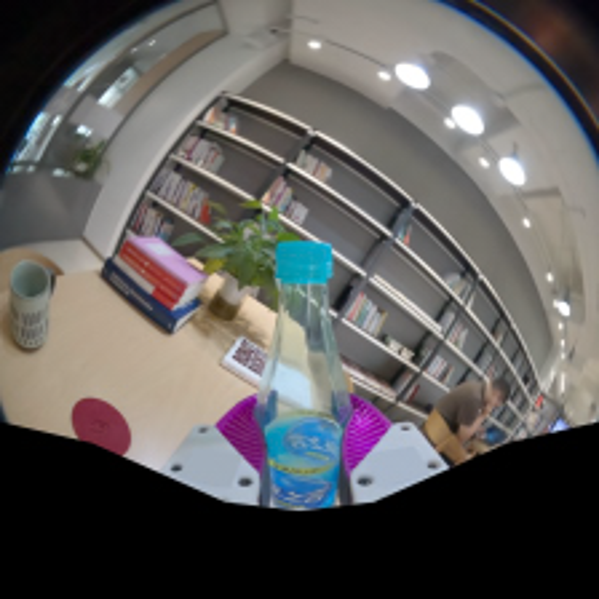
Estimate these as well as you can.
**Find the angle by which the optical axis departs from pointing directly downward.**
approximately 82°

